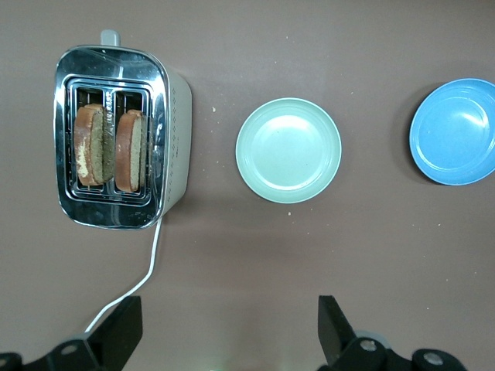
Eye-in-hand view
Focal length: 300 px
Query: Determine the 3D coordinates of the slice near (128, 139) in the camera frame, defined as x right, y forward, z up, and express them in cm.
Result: (-14.9, 36.5, 6.0)
